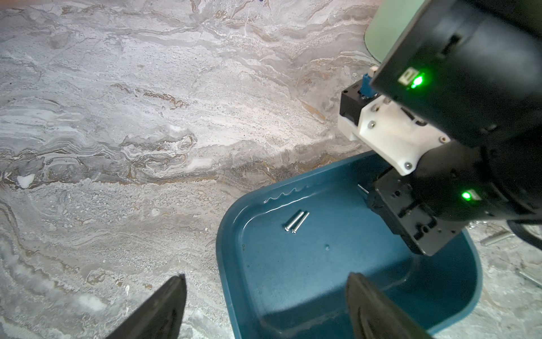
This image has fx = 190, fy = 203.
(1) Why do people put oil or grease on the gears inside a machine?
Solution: It cuts down friction and wear so the gears turn smoothly and last longer.
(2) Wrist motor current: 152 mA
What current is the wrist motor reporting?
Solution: The wrist motor is reporting a current of 152 mA.
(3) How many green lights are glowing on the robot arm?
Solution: Two green lights are glowing.
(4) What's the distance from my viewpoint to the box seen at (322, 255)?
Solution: Roughly 24 cm.
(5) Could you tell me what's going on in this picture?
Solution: A black and white robot arm reaches in from the right over a shallow teal plastic bin on a grey marbled surface. A few small metal pieces lie in the bin, and two dark gripper fingers show at the bottom edge. Part of a pale green object is visible at the top right.
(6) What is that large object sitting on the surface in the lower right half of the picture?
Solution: A shallow teal plastic bin
